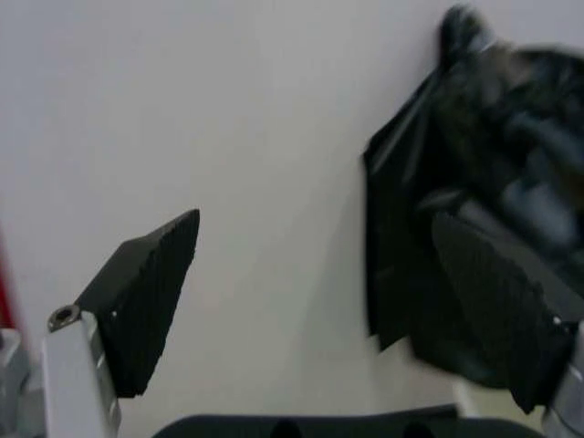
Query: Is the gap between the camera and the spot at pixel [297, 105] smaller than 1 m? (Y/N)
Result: Y
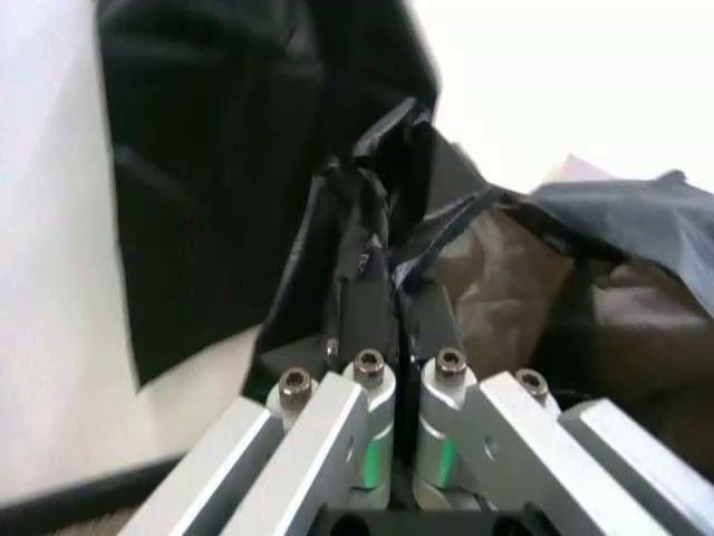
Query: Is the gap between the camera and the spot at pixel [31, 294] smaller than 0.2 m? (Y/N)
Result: N
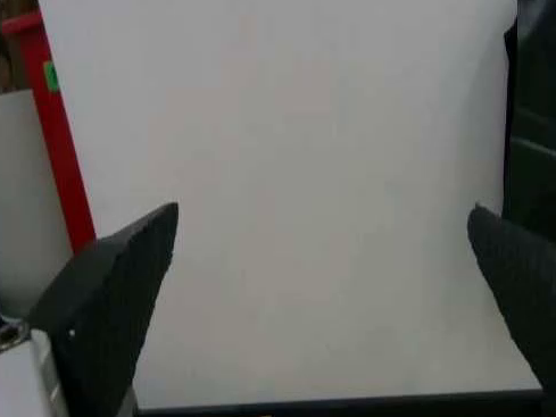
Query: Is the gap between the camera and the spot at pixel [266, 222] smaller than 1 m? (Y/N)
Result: Y
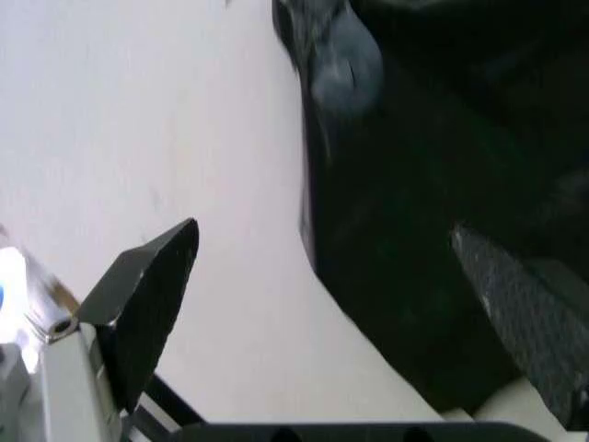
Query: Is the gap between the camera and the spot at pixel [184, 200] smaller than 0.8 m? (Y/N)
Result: Y
